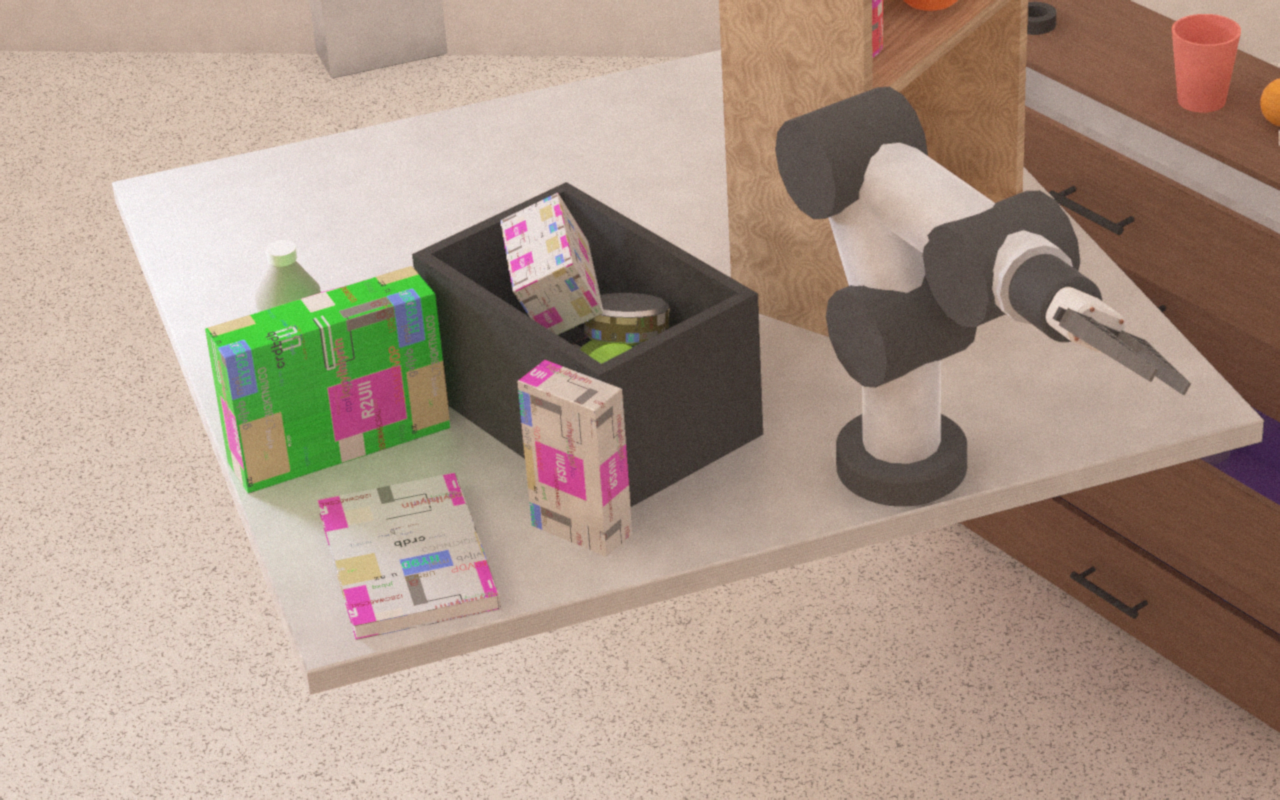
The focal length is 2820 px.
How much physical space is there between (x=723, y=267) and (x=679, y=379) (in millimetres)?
404

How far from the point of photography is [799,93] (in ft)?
9.301

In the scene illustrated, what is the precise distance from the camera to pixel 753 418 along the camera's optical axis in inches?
111.25

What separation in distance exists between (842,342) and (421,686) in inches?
51.92

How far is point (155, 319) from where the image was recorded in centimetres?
461.8

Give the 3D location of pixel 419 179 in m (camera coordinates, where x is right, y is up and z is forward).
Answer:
(-0.258, 0.258, 3.300)

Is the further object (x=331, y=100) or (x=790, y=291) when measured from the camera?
(x=331, y=100)

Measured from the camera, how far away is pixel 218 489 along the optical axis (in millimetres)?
4224

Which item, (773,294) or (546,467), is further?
(773,294)

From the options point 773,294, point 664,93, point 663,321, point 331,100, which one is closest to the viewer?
point 663,321

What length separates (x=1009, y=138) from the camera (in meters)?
3.117

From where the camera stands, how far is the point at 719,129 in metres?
3.358

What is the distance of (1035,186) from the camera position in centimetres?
321.1

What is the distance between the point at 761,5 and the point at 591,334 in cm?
36.8

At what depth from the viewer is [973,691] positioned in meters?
3.759

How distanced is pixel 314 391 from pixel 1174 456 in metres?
0.856

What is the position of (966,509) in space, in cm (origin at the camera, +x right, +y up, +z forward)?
(31.8, -10.7, 275.3)
